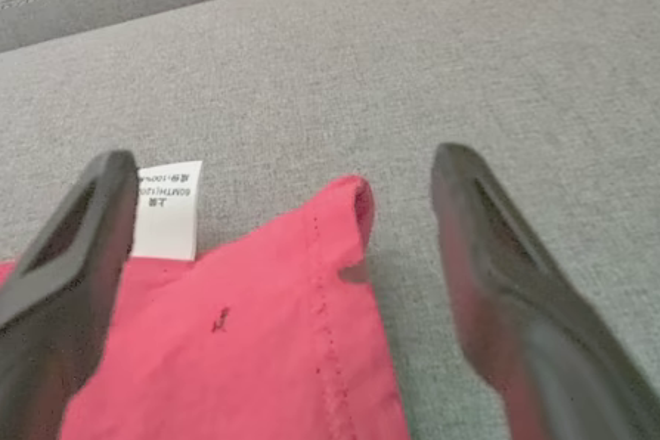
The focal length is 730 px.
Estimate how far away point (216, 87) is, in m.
0.307
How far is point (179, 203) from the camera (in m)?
0.222
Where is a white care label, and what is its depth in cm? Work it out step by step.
Position in the image: (166, 182)
Edge pixels: (163, 257), (169, 164)
Apparent span = sqrt((169 - 163)^2 + (257 - 164)^2) = 93 px
Physical span: about 2.9 cm
Distance from the camera = focal length * physical span / apparent span = 730 * 2.9 / 93 = 22.8 cm
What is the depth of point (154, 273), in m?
0.218
